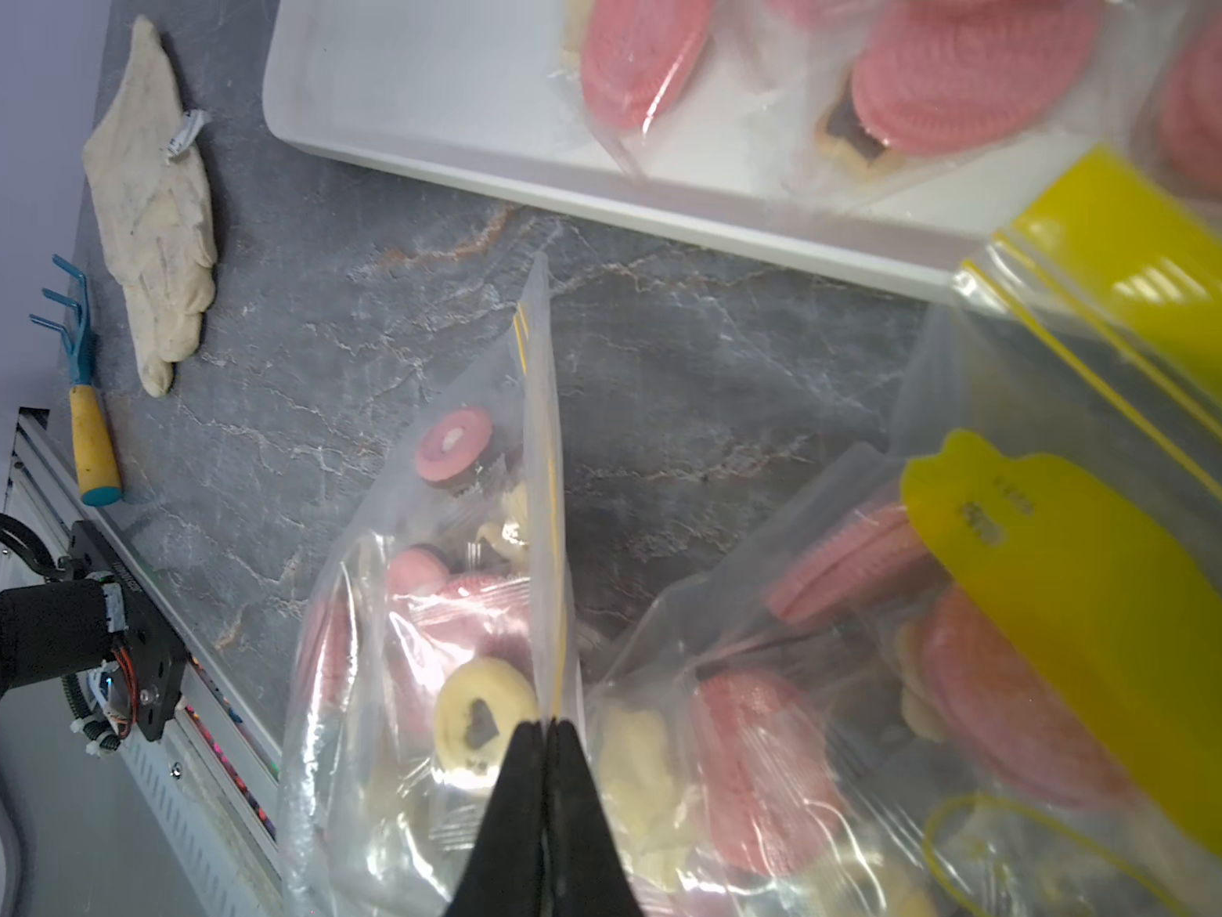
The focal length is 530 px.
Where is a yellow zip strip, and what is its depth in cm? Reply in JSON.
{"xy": [1011, 301], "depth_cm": 10.8}
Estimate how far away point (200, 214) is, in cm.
32.8
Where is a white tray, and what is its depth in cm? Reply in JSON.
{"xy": [416, 89], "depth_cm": 24.1}
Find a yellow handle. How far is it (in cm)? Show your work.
Position in the image: (92, 438)
Endpoints: (83, 384), (103, 505)
Size in the image = √((103 - 83)² + (505 - 384)²) = 123 px
True size ≈ 10.1 cm
Distance from the camera = focal length × true size / size in the image = 530 × 10.1 / 123 = 43.5 cm
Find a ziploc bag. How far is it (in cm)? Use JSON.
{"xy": [437, 621], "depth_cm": 18.2}
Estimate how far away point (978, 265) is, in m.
0.111
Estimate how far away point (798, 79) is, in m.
0.153
